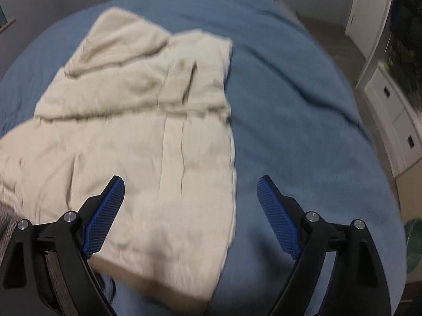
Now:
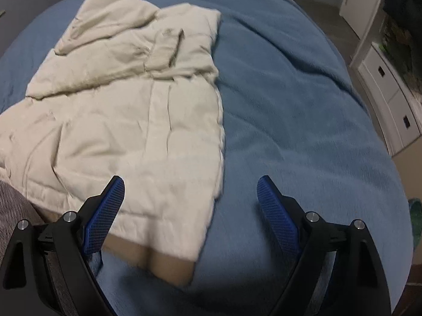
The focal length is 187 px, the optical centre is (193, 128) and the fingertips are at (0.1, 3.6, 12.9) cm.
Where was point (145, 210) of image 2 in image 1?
[162, 254]
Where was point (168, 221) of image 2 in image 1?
[184, 266]
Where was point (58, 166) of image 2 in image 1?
[72, 201]
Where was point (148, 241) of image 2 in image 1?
[165, 282]
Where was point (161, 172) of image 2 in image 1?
[177, 218]
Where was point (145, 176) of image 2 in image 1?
[161, 221]
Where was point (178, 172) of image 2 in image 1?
[192, 218]
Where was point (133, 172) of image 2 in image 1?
[148, 215]
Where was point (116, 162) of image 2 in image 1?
[130, 202]
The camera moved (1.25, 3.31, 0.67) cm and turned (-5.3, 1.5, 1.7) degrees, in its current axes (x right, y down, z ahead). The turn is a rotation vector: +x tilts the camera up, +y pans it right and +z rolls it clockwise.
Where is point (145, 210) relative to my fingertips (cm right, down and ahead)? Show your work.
Same point in image 1: (162, 254)
Lens distortion: too large to triangulate
Estimated depth ≈ 15.2 cm
Right of the camera ≈ -4.3 cm
Down from the camera ≈ 7.3 cm
Offset = (right, down, depth) - fingertips = (-4.3, 7.3, 15.2) - (0.1, 3.6, 12.9) = (-4.4, 3.7, 2.3) cm
Is that point where the fingertips would close? no
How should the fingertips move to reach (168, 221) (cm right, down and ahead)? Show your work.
Same point in image 1: (184, 266)
Lens distortion: too large to triangulate
Estimated depth ≈ 13.7 cm
Right of the camera ≈ -2.0 cm
Down from the camera ≈ 7.6 cm
Offset = (right, down, depth) - fingertips = (-2.0, 7.6, 13.7) - (0.1, 3.6, 12.9) = (-2.1, 4.0, 0.8) cm
Is that point where the fingertips would close? no
